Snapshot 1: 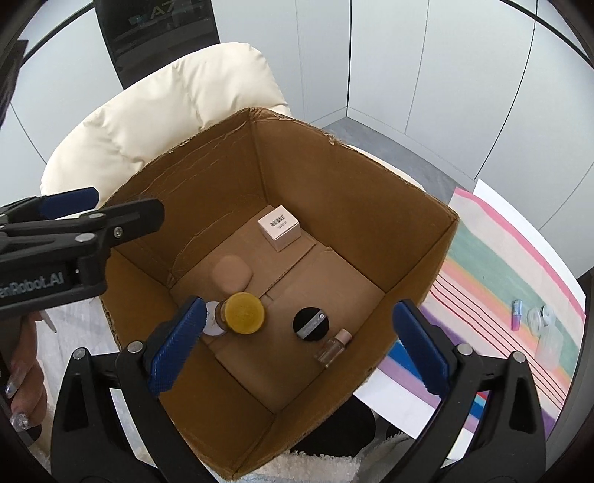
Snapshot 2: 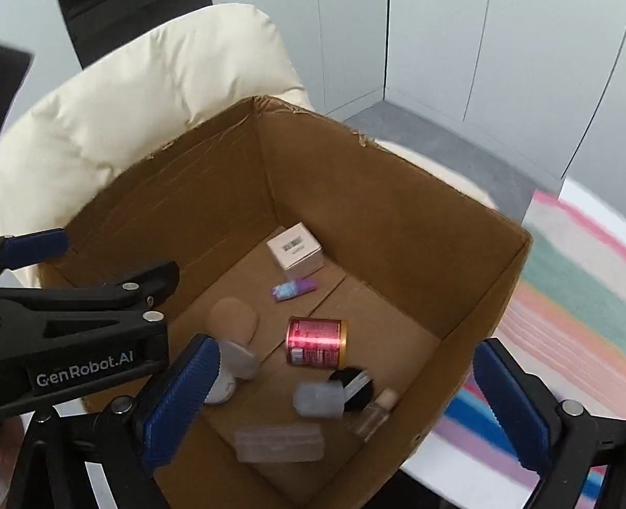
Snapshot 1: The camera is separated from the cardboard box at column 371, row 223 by 26.6 centimetres.
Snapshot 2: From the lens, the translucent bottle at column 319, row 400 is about 31.1 centimetres away.
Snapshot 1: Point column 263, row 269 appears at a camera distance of 38.2 centimetres.
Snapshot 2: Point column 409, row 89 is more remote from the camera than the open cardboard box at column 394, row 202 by 96.9 centimetres.
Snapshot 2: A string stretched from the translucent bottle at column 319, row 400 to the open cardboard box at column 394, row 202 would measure 21.5 centimetres.
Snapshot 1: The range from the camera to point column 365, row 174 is 22.4 centimetres.
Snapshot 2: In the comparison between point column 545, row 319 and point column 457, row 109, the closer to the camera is point column 545, row 319.
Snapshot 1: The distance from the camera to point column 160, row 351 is 6.3 centimetres.
